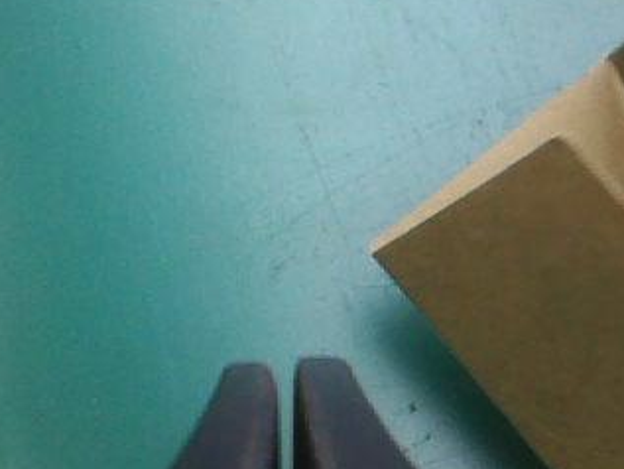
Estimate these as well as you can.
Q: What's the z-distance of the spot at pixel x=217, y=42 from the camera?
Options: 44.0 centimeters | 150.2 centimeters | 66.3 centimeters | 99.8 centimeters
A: 44.0 centimeters
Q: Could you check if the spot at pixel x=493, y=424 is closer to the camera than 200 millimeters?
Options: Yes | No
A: No
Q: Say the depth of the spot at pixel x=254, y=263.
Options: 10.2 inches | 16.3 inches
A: 16.3 inches
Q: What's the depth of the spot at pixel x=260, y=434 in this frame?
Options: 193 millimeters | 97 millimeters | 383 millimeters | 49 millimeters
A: 97 millimeters
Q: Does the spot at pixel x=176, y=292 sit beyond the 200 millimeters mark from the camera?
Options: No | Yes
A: Yes
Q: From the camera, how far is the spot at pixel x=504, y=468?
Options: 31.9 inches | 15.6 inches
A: 15.6 inches
